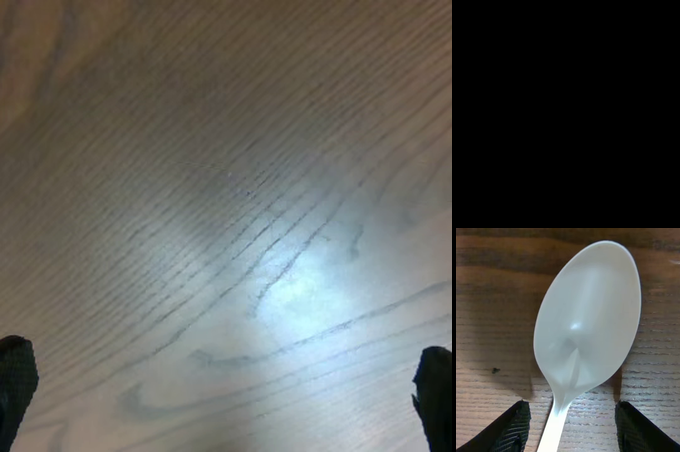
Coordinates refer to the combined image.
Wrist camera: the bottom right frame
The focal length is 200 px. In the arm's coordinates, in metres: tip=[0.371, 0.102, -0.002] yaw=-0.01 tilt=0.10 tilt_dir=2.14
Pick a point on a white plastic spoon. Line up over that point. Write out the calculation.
White plastic spoon: at (587, 321)
Spot straight below the gripper: (568, 405)
Gap right in the image ~ 0.007 m
Gap up in the image ~ 0.043 m
Image right, in the arm's axes = (cos(yaw), sin(yaw)) = (cos(-0.01), sin(-0.01)) = (1.000, -0.010)
Image up, in the arm's axes = (-sin(yaw), cos(yaw)) = (0.010, 1.000)
Move = gap right * image right + gap up * image up = 0.007 * (1.000, -0.010) + 0.043 * (0.010, 1.000) = (0.007, 0.043) m
Goal = tip + move = (0.371, 0.102) + (0.007, 0.043) = (0.378, 0.145) m
Length of the move = sqrt(0.007**2 + 0.043**2) = 0.044 m
Already lined up (within 0.02 m)? 0.044 >= 0.02, so no
